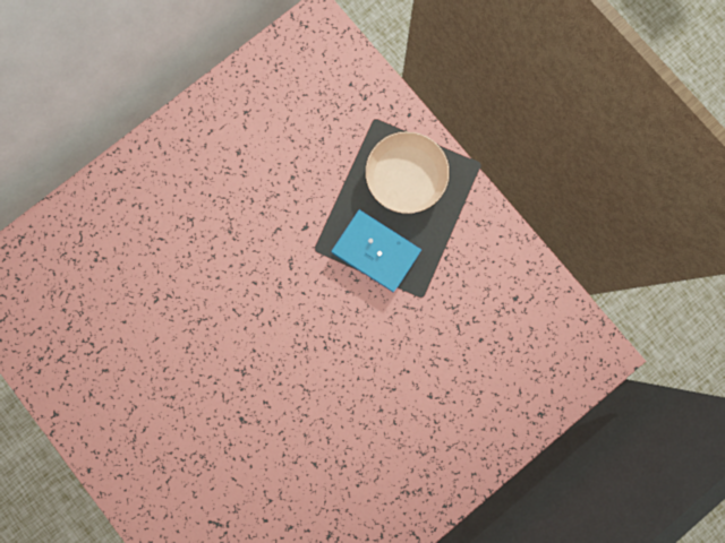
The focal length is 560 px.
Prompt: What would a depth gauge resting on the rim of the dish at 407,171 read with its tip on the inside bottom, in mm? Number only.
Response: 35

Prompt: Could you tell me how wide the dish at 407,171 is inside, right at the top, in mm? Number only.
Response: 140

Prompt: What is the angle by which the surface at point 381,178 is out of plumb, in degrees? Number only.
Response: 90

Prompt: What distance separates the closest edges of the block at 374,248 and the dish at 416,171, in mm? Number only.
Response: 29

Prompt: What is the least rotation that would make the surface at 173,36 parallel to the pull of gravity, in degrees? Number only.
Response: 0

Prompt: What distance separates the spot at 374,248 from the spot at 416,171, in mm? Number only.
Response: 162

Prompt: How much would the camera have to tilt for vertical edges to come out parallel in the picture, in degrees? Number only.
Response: 84

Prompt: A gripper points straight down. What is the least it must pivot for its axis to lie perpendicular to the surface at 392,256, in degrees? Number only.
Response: 0

